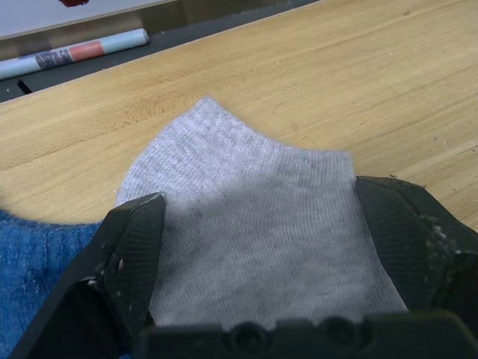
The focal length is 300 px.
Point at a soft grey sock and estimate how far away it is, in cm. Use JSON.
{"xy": [267, 243], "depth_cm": 9.6}
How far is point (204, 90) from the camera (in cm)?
13.3
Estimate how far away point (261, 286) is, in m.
0.093
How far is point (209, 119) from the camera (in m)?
0.118
